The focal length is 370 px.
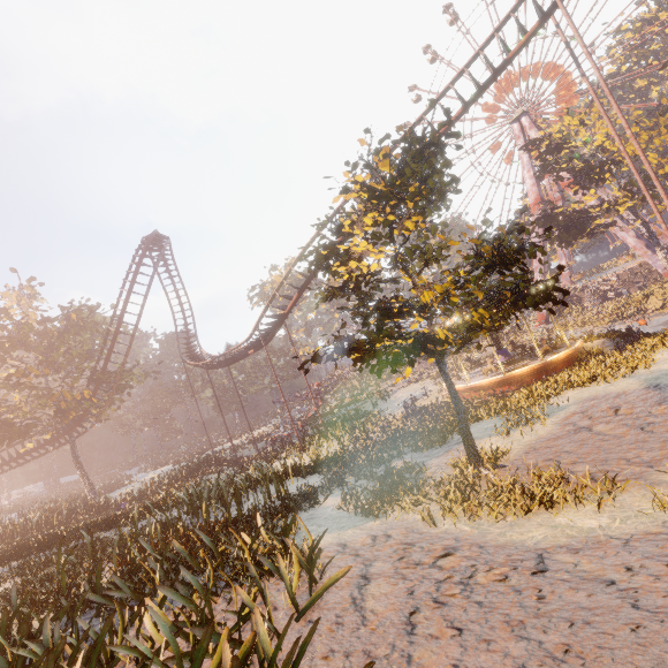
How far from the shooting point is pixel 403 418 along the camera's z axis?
2466cm

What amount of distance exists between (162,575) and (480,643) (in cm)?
494

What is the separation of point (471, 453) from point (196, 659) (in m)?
7.34

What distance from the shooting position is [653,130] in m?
32.6

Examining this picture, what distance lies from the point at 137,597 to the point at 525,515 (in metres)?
6.12

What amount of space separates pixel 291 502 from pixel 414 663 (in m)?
6.96

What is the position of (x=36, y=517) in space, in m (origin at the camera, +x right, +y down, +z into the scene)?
(-19.16, 11.76, 23.25)

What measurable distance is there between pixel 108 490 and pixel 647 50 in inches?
3968

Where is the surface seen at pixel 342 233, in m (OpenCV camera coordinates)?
(0.17, -2.17, 7.88)

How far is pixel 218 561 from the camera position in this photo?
5.81 m

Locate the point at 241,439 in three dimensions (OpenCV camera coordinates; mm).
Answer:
(-12649, 14188, 49756)

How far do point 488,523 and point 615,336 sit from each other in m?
19.6

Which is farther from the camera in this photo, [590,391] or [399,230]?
[590,391]

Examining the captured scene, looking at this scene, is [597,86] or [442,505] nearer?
[442,505]

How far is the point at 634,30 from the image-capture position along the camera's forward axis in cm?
6120

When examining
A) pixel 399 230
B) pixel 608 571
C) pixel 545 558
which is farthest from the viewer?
pixel 399 230

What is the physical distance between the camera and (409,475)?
947 cm

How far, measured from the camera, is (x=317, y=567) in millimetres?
5267

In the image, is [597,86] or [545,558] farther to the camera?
[597,86]

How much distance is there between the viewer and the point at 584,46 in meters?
15.6

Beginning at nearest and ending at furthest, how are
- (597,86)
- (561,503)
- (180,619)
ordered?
(180,619) → (561,503) → (597,86)

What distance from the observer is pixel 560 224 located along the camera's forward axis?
34.8 metres

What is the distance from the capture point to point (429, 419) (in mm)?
22519
